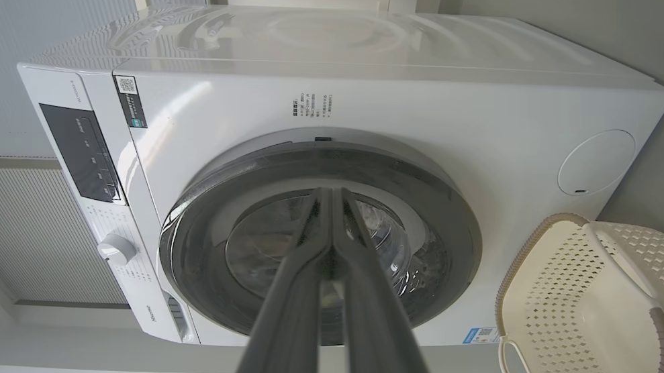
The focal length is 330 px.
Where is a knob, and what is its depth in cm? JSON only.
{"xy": [117, 248], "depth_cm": 49.3}
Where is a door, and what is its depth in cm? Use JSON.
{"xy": [456, 224], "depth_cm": 40.6}
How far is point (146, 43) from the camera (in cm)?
43.2
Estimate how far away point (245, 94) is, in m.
0.368
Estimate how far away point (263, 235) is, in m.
0.499
